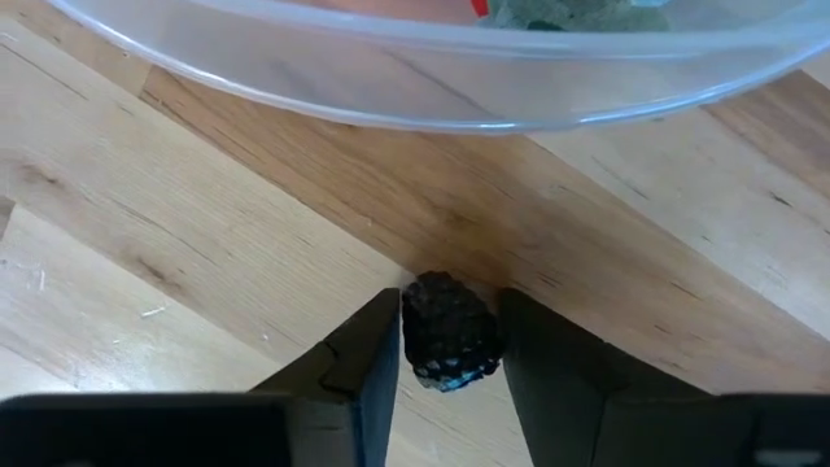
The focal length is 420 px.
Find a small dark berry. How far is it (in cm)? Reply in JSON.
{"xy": [451, 330], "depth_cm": 8.8}
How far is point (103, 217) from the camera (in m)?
0.116
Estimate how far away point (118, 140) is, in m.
0.111
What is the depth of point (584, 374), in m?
0.064
